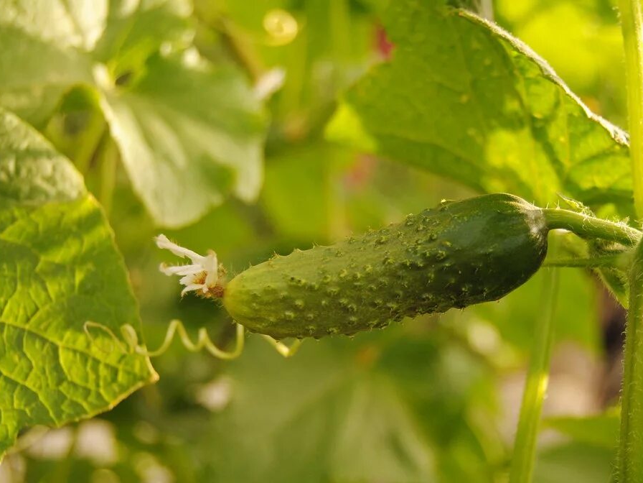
(1) Please tell me the depth of the cucumber at <393, 272> as seen from the camera. A rough figure will do.
Solution: 30cm.
(2) Sanity check: how long is the cucumber at <393, 272> really? A rough figure will do.
Solution: 8cm.
(3) Could you tell me whether the cucumber at <393, 272> would fit into a gap 4cm wide?
Solution: Yes.
